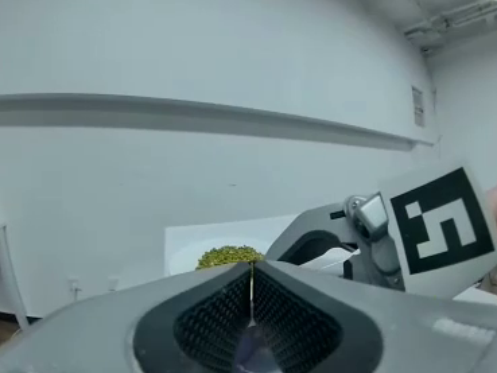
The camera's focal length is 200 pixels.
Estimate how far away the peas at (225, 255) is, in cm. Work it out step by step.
Actual size ≈ 7.8 cm
Edge pixels: (198, 259), (256, 251)
Size in pixels = √((256 − 198)² + (259 − 251)²) = 59 px
Depth = focal length × actual size / size in pixels = 200 × 7.8 / 59 = 26.4 cm
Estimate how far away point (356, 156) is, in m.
1.902
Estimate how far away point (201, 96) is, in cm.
112.5
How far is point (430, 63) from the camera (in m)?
2.632
